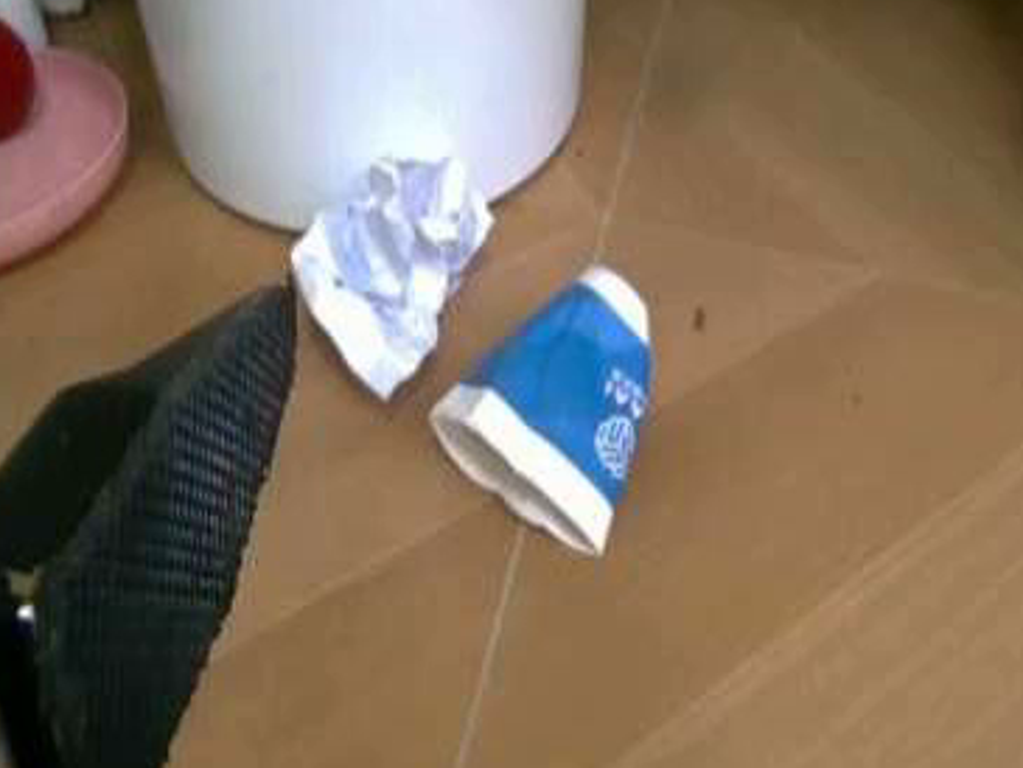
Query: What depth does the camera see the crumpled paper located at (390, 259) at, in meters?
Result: 0.576
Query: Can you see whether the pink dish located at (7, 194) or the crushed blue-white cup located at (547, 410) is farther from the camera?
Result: pink dish
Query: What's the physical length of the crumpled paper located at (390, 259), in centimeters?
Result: 13.4
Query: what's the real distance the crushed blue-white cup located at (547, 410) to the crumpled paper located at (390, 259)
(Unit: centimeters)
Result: 13.8
